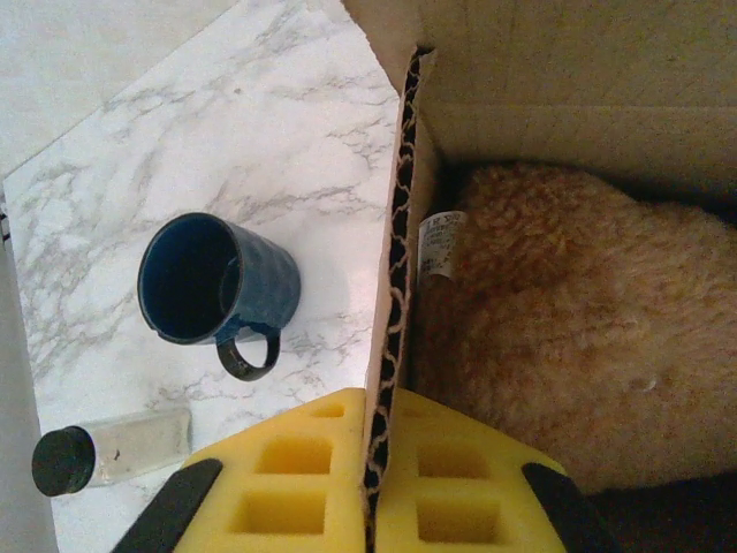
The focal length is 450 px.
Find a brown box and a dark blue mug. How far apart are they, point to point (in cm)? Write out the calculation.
Brown box: pixel (613, 89), depth ≈ 9.7 cm
Dark blue mug: pixel (215, 282), depth ≈ 37.9 cm
Offset across the image ≈ 18.7 cm
Depth offset = 37.9 - 9.7 = 28.2 cm
Total distance = √(offset across the image² + depth offset²) = √(18.7² + 28.2²) = 33.8 cm
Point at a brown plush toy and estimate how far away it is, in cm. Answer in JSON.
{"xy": [579, 333], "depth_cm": 11.7}
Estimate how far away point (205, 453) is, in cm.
6.7
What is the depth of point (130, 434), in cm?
32.6
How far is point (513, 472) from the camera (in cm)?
6.1
